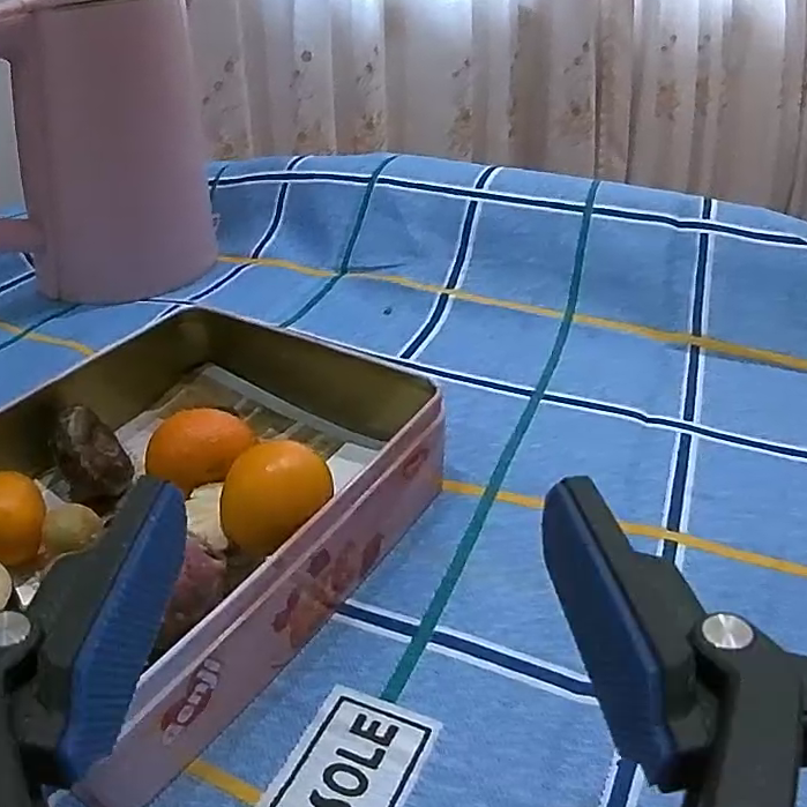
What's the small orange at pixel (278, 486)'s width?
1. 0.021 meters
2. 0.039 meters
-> 2. 0.039 meters
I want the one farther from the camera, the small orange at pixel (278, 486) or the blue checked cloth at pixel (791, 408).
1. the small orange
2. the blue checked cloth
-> 2. the blue checked cloth
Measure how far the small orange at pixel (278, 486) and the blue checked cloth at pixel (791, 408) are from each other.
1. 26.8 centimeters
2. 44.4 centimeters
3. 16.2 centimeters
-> 1. 26.8 centimeters
